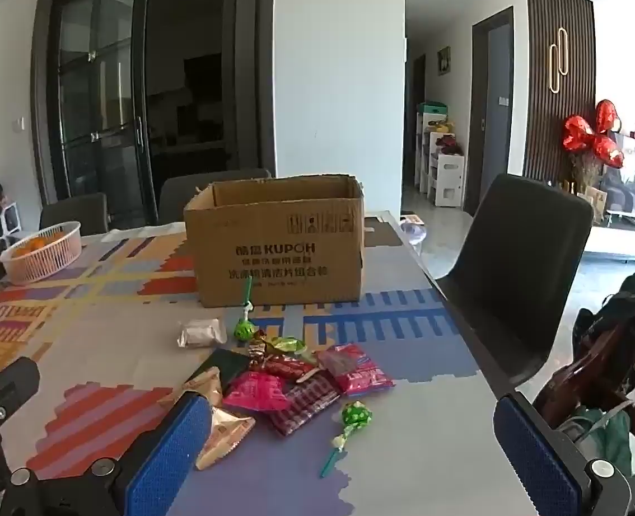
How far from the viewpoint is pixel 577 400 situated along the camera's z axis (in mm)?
397

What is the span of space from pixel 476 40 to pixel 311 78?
2609 mm

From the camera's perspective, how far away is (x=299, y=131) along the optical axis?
151.9 cm

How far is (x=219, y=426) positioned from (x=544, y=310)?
68.6 cm

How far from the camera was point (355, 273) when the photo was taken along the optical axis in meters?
0.457

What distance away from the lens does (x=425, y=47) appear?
4.288m

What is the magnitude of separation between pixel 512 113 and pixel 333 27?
1.772 m

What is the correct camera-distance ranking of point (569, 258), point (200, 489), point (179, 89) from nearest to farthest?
point (200, 489), point (569, 258), point (179, 89)

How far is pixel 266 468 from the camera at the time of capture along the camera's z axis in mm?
242

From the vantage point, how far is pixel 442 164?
3488 mm

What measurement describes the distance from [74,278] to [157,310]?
32.0 centimetres

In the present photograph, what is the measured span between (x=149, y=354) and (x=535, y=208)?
831 millimetres

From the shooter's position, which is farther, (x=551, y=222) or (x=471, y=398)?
(x=551, y=222)

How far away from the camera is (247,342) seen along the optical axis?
0.405 metres

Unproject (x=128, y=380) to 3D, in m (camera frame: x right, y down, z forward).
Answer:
(-0.224, 0.135, 0.341)

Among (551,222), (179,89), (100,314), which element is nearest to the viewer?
(100,314)

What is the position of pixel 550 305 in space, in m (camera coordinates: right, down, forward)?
(0.496, 0.092, 0.613)

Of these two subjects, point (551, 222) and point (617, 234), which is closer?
point (551, 222)

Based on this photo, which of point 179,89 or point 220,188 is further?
point 179,89

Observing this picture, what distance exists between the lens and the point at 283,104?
4.823 ft

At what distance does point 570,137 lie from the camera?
1.969 meters

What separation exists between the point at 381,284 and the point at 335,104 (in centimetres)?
120.1

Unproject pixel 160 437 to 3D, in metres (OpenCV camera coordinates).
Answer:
(-0.042, 0.045, 0.074)
